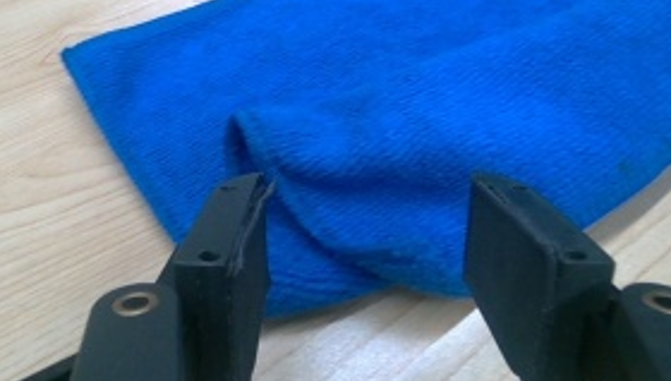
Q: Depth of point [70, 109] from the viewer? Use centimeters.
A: 18.6
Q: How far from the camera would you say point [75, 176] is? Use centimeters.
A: 16.9
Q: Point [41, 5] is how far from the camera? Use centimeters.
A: 22.1
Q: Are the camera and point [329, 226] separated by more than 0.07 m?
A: Yes.
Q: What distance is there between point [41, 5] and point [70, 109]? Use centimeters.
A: 6.9
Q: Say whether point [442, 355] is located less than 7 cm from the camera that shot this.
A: No.
